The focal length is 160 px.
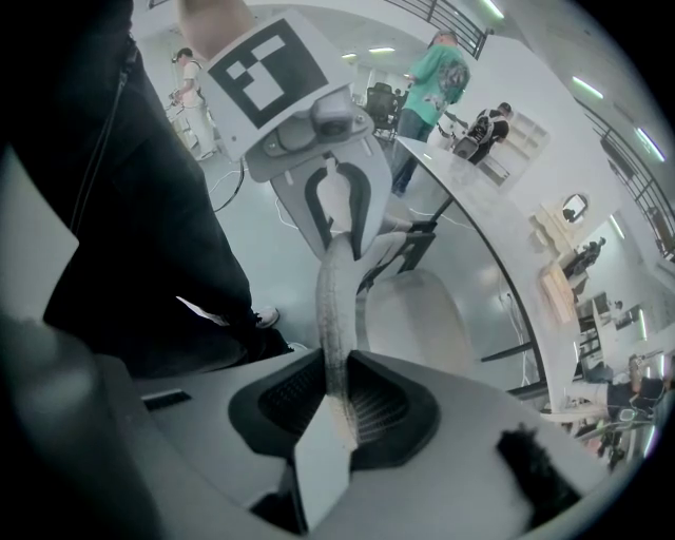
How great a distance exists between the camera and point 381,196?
13.2 cm

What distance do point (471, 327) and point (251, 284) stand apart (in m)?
1.681

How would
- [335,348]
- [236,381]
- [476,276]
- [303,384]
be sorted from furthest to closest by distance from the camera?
[476,276]
[335,348]
[303,384]
[236,381]

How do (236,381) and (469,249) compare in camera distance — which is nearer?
(236,381)

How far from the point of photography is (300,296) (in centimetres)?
93.4

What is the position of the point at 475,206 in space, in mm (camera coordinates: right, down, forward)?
(413, -197, 374)

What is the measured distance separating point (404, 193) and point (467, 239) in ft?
2.993

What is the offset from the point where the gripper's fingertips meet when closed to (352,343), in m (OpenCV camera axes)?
(0.017, 0.001, 0.004)

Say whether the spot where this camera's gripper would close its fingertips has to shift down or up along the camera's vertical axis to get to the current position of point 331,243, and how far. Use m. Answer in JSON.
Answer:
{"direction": "up", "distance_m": 0.081}

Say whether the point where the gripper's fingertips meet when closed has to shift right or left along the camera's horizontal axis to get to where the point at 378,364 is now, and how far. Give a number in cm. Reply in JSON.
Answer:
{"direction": "right", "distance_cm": 2.9}

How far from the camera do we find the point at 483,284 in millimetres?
1252

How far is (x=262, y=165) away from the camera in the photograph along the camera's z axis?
0.110 m

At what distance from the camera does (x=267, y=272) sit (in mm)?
974

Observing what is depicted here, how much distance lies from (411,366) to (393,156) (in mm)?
1717

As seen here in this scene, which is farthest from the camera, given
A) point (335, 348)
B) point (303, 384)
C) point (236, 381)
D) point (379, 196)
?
point (379, 196)

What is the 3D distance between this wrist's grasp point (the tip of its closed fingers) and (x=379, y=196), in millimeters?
130

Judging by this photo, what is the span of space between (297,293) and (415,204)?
1582 mm

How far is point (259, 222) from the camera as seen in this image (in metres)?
1.158

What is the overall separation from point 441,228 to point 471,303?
32.79 inches

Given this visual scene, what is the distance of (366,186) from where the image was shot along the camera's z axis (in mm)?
129

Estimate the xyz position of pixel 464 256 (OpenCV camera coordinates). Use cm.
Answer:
(128.2, -14.4, 137.2)

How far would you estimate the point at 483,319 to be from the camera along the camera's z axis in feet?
3.536

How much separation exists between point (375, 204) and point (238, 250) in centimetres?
115.8

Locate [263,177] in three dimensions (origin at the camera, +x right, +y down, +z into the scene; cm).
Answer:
(-6.5, -8.0, 11.6)

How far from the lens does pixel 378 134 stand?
9.430ft

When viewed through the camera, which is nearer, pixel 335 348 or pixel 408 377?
pixel 408 377
